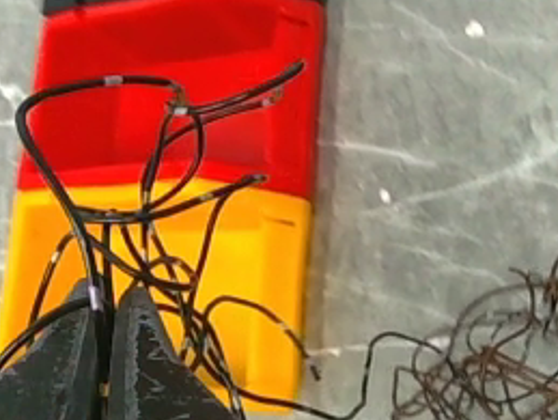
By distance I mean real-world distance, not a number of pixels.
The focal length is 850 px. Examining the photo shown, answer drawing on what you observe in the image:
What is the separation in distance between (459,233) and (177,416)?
402mm

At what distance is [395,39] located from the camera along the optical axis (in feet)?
1.71

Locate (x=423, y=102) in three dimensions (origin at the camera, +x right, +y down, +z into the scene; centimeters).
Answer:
(8.1, -6.2, 50.2)

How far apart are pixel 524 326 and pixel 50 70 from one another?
32.7 centimetres

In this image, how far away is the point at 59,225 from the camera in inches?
21.06

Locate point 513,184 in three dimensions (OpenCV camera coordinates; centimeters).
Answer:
(12.2, -1.4, 46.9)

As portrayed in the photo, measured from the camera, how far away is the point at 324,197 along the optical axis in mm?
515

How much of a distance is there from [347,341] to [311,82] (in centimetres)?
15.2

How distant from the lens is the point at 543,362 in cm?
44.1

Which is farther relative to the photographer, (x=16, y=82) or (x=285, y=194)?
(x=16, y=82)

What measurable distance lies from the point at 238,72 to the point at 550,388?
271 millimetres

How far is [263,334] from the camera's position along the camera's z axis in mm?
462

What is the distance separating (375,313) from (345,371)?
3.7 centimetres

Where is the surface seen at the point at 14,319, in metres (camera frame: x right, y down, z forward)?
(-0.163, 0.068, 0.503)

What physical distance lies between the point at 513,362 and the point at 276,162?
162mm

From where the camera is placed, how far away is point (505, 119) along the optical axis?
47.9 cm

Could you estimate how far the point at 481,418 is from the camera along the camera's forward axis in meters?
0.45

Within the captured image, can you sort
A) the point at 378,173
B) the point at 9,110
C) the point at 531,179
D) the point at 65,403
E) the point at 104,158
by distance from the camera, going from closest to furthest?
the point at 65,403 → the point at 531,179 → the point at 378,173 → the point at 104,158 → the point at 9,110

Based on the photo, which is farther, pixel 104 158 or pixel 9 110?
pixel 9 110

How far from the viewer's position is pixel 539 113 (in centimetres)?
47.3

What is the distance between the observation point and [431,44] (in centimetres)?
50.8

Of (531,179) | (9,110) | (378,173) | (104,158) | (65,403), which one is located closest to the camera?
(65,403)

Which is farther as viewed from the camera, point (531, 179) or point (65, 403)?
point (531, 179)
